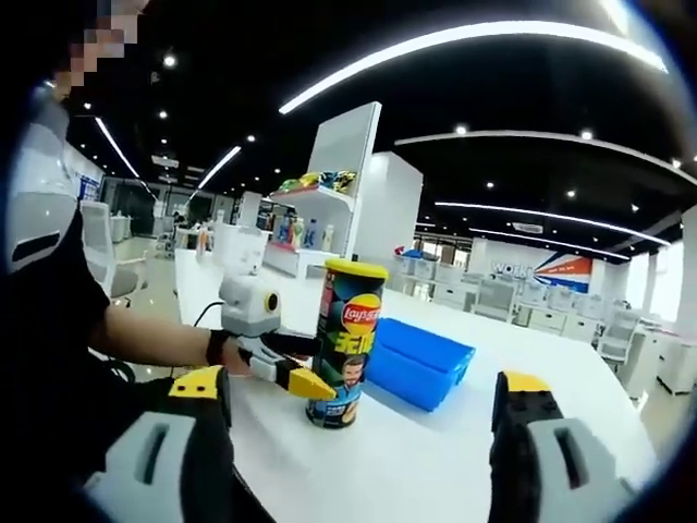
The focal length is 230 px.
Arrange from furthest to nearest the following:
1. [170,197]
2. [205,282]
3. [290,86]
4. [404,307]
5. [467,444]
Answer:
[170,197] → [290,86] → [404,307] → [205,282] → [467,444]

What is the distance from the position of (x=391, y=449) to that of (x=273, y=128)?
13.953 ft

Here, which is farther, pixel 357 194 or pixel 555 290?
pixel 555 290

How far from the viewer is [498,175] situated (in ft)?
11.570

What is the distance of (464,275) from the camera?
8.799ft

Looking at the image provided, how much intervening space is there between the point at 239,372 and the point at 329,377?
128mm

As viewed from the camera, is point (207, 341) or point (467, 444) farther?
point (207, 341)

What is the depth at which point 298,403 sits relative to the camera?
0.882 ft

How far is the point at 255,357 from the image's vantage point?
0.648 ft

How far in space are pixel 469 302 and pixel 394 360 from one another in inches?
92.14

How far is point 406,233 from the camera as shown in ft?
12.429

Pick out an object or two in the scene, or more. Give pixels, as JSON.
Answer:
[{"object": "white table", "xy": [436, 458]}]

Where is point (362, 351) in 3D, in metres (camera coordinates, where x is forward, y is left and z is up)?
(0.226, -0.002, -0.092)

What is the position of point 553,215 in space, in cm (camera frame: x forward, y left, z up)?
(370.0, -433.1, 105.5)

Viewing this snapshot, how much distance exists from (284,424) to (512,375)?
25.9 cm

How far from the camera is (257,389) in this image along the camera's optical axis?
273 mm

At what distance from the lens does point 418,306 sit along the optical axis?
1.056 meters

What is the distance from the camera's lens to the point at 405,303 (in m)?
1.087
